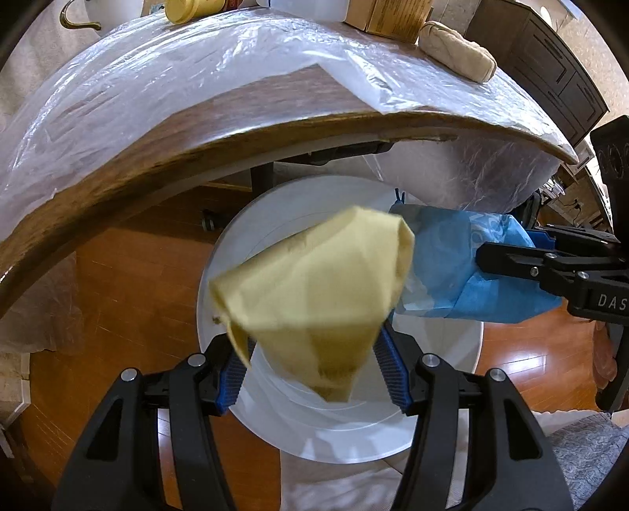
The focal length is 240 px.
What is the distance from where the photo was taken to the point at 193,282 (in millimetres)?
855

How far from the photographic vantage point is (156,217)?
93.0 centimetres

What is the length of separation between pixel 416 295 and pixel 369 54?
128 mm

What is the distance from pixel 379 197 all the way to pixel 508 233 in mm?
147

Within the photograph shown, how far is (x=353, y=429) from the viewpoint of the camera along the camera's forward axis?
0.629 ft

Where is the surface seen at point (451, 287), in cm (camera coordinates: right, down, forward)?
(8.1, 1.8, 12.4)

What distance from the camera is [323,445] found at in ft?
0.513

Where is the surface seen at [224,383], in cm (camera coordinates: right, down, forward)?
(-2.9, 4.2, 6.9)

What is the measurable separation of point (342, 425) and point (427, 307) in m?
0.159

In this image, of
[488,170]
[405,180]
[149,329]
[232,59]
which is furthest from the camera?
[149,329]

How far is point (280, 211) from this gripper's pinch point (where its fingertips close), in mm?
124

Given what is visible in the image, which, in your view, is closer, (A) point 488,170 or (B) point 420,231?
(B) point 420,231

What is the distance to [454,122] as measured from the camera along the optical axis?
68mm

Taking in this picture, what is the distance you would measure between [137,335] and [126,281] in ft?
0.785

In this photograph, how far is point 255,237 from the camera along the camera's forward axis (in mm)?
213

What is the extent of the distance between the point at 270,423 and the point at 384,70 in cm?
23.1

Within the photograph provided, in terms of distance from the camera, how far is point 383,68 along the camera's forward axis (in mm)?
70

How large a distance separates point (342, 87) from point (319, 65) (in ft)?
0.054

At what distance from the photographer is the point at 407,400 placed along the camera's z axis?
0.205 feet

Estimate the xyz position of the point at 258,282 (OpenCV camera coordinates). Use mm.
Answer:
(-18, 8, 80)

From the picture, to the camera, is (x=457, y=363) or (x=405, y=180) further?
(x=405, y=180)

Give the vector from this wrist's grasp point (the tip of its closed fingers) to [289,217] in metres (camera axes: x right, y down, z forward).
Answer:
(-0.022, -0.072, 0.096)

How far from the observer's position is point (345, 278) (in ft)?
0.259

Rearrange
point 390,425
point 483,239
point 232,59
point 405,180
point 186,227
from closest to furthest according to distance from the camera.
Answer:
point 232,59 → point 483,239 → point 390,425 → point 405,180 → point 186,227

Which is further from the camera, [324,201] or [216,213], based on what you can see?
[216,213]

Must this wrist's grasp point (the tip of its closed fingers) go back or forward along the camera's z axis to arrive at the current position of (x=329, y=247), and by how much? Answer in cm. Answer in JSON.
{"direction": "back", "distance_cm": 4.8}

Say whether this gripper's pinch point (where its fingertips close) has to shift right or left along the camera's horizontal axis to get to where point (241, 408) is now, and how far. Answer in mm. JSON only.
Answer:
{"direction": "left", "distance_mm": 53}
